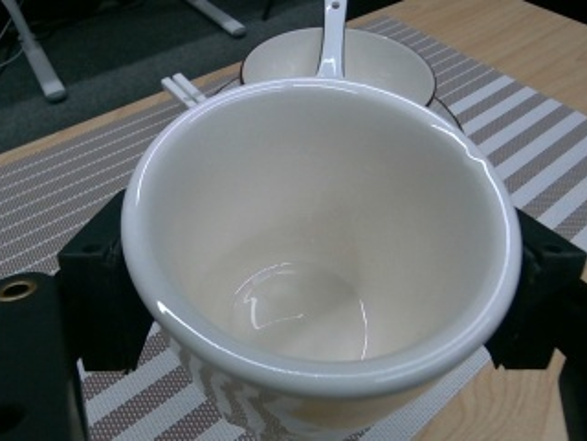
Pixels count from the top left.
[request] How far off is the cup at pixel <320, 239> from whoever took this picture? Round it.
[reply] 13 cm
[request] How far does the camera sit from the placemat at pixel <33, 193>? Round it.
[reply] 27 cm
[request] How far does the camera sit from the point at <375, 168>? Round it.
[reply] 10 cm
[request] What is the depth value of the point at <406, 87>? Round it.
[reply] 25 cm
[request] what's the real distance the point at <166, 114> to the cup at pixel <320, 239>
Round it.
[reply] 25 cm
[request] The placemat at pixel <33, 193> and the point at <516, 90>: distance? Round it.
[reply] 41 cm
